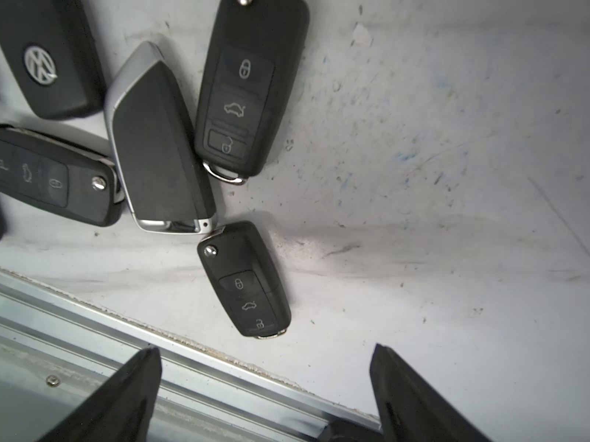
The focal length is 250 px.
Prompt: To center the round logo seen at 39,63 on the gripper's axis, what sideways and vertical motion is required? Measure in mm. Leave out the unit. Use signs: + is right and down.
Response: (-92, -96)

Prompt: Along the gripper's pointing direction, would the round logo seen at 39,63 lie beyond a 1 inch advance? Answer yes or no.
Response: yes

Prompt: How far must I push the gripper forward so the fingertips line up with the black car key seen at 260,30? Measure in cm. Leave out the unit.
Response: 4.4

